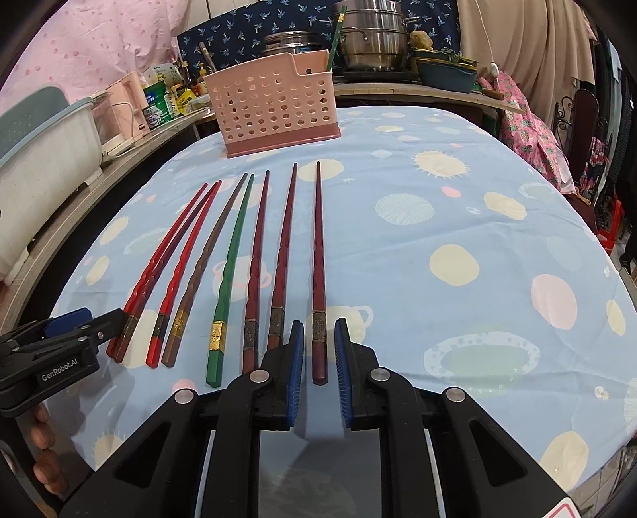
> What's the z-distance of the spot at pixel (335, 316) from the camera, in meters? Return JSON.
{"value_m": 0.138}
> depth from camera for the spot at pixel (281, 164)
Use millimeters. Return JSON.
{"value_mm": 289}
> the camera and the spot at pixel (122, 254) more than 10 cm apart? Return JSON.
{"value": true}
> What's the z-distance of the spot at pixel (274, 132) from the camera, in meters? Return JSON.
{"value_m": 0.327}
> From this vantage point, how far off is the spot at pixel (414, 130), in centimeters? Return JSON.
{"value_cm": 33.4}
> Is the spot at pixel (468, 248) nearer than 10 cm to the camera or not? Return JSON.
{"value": false}
